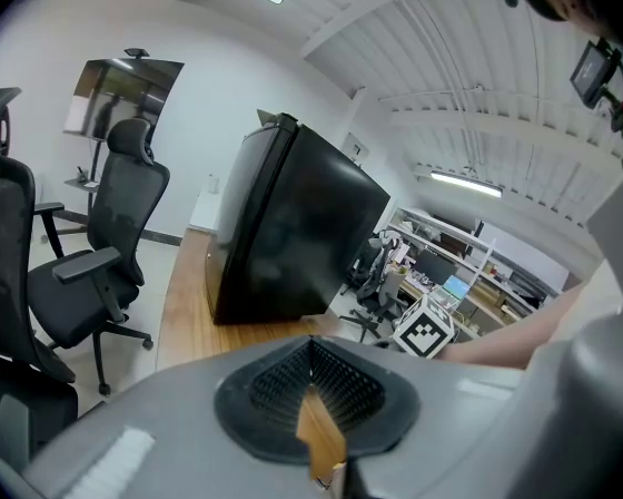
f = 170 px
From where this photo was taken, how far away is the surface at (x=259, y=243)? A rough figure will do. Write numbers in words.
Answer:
thirty-two centimetres
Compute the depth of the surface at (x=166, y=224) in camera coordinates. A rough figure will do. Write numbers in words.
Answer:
one hundred fifty centimetres
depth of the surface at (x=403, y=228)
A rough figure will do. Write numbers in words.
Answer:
three hundred twenty-five centimetres
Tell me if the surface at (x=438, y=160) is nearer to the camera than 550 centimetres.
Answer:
yes
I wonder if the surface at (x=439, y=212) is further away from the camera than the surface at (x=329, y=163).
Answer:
yes
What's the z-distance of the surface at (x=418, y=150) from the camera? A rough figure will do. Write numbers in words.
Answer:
two hundred seventy-one centimetres
